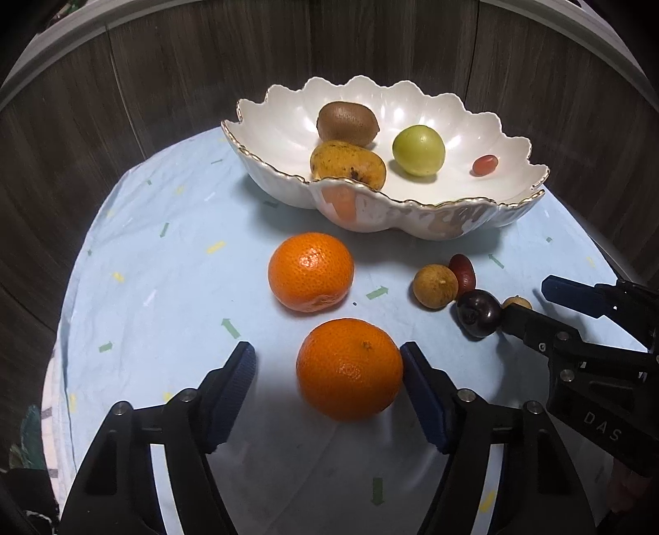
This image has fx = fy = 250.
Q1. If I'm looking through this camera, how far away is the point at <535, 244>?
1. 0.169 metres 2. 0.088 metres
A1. 1. 0.169 metres

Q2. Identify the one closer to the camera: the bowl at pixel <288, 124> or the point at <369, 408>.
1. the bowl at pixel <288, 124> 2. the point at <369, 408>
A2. 2. the point at <369, 408>

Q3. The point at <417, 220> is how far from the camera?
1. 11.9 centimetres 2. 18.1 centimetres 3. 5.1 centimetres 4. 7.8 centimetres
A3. 1. 11.9 centimetres

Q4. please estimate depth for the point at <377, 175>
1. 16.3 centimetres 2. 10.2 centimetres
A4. 1. 16.3 centimetres

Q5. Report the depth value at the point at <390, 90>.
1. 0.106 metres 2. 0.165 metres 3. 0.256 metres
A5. 3. 0.256 metres

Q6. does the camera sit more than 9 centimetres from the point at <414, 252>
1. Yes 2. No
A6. 1. Yes

